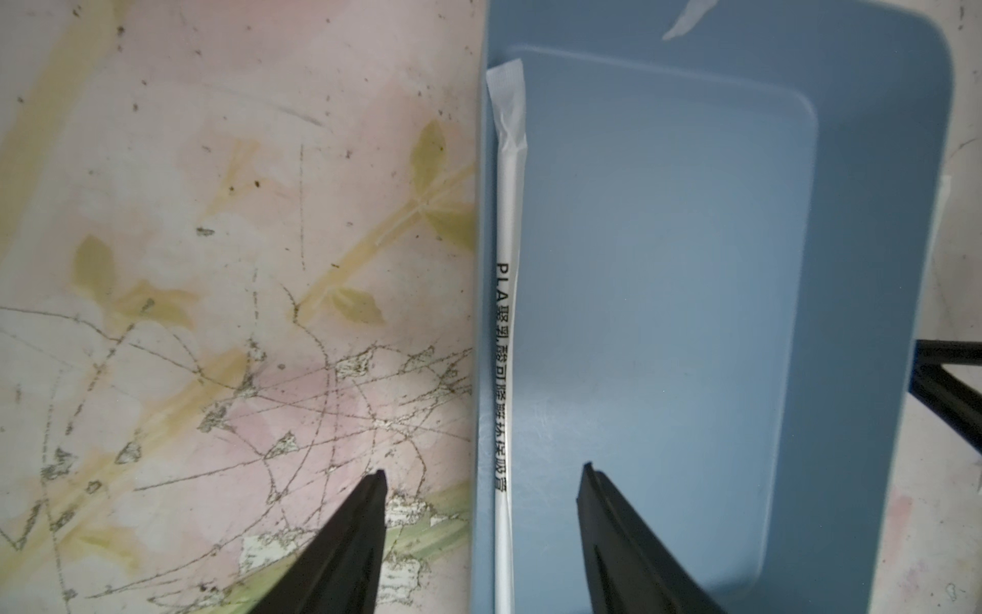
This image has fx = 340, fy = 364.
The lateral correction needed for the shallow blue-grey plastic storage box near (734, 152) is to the right.
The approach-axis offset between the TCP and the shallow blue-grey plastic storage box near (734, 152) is 11 cm.
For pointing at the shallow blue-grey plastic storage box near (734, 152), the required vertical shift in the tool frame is up.
